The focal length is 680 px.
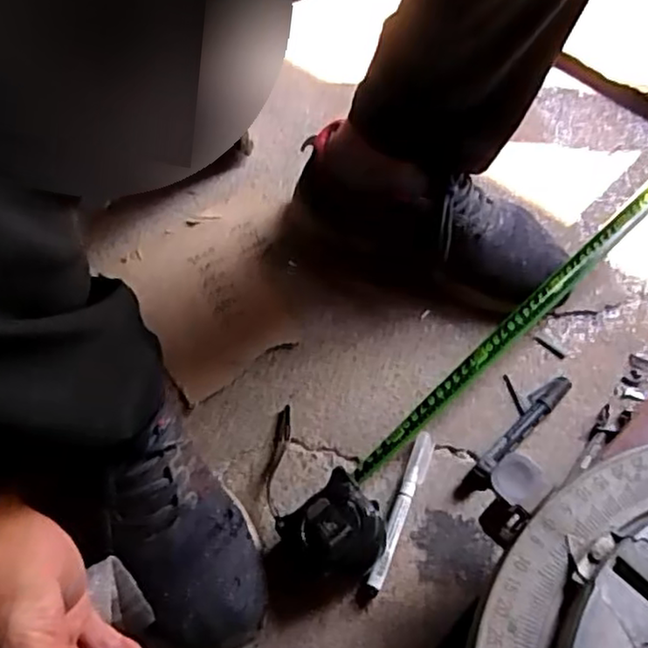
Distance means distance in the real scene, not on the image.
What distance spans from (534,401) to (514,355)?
48 mm

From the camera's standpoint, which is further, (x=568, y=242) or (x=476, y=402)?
(x=568, y=242)

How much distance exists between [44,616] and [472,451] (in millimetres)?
338

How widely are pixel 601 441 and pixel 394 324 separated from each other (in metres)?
0.20

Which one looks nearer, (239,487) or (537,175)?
(239,487)

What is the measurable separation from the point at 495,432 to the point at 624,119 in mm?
422

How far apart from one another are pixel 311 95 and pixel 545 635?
2.042 feet

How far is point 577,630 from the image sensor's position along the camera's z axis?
0.38m

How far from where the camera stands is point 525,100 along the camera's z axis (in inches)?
22.14

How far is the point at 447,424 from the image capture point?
56.3 cm

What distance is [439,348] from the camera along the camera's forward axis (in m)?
0.61

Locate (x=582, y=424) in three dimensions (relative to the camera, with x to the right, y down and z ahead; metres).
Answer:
(0.213, 0.083, 0.555)

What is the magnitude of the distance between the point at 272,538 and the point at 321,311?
0.21 meters

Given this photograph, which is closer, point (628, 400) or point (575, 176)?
point (628, 400)

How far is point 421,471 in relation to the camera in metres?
0.54

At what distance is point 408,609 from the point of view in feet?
1.61

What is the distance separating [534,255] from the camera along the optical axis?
601 mm

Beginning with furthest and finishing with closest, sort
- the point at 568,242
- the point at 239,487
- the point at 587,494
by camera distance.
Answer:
the point at 568,242, the point at 239,487, the point at 587,494

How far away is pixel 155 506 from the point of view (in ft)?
1.55

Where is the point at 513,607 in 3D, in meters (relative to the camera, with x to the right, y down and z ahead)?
(0.113, 0.169, 0.403)

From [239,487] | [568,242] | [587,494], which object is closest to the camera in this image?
[587,494]

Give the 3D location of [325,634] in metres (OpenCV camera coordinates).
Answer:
(0.001, 0.221, 0.483)

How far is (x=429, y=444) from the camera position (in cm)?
54.9
